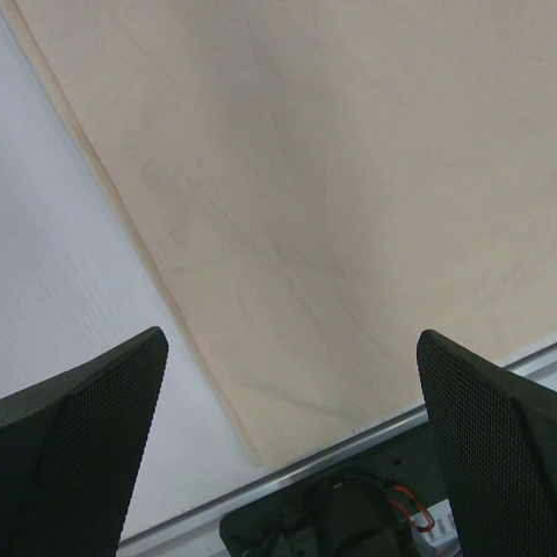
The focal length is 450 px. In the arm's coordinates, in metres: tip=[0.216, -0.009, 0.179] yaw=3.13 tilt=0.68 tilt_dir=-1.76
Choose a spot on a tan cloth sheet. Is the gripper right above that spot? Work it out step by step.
Tan cloth sheet: at (339, 179)
Where the gripper would land: (260, 264)
Gap right in the picture ≈ 0.054 m
Gap up in the picture ≈ 0.058 m
Picture right, in the arm's axes = (cos(yaw), sin(yaw)) = (cos(3.13), sin(3.13)) = (-1.000, 0.012)
Picture up, in the arm's axes = (-sin(yaw), cos(yaw)) = (-0.012, -1.000)
Move = gap right × picture right + gap up × picture up = 0.054 × (-1.000, 0.012) + 0.058 × (-0.012, -1.000) = (-0.055, -0.057) m
Target = tip + move = (0.216, -0.009) + (-0.055, -0.057) = (0.161, -0.066) m
Length of the move = √((-0.055)² + (-0.057)²) = 0.079 m
Lined up (within 0.02 m)? 0.079 ≥ 0.02, so no
